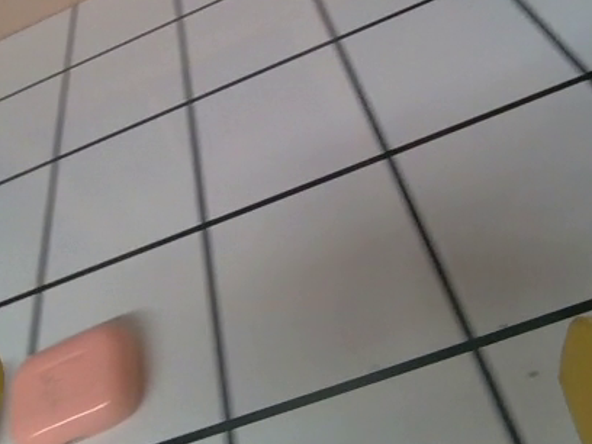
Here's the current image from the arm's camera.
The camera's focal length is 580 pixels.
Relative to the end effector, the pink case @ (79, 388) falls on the left.
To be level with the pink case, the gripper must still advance 99 millimetres.
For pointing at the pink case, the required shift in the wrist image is down.
